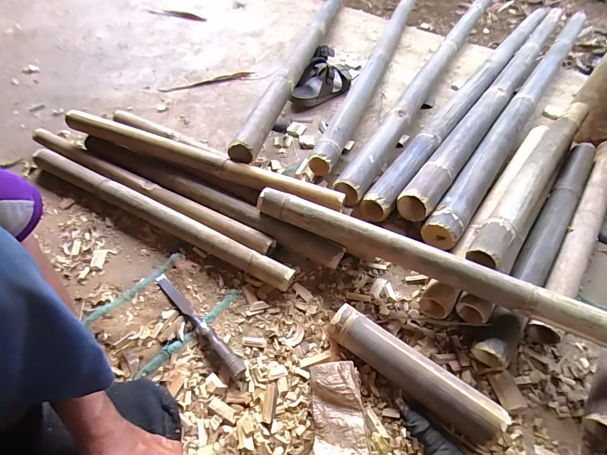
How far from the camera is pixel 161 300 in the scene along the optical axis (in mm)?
584

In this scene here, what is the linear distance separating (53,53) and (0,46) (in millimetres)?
200

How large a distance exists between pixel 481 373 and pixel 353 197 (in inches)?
14.83

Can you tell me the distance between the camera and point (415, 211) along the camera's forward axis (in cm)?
65.1

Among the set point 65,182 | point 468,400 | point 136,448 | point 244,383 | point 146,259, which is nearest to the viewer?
point 136,448

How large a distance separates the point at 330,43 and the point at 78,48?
835 millimetres

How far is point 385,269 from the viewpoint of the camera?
25.17 inches

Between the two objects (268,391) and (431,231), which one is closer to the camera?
(268,391)

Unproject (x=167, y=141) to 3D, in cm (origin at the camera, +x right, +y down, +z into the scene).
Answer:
(-29.2, -18.6, 69.4)

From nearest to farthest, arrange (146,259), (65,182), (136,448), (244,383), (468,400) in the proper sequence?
(136,448)
(468,400)
(244,383)
(146,259)
(65,182)

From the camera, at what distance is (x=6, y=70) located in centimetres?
96.9

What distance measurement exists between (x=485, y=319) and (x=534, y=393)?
0.424 feet

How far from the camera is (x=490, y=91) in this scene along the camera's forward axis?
2.995 ft

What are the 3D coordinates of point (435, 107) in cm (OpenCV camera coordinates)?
(40.2, -36.7, 97.8)

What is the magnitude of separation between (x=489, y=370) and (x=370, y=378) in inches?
7.73

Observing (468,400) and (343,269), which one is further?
(343,269)

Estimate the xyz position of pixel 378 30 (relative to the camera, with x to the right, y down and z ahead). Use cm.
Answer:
(30.0, -78.7, 127.4)

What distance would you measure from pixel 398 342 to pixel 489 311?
6.61 inches

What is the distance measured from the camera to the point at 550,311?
49.1cm

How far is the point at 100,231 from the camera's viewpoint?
659mm

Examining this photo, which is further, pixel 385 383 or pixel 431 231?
pixel 431 231

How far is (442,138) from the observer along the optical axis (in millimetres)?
788

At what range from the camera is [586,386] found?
0.526m
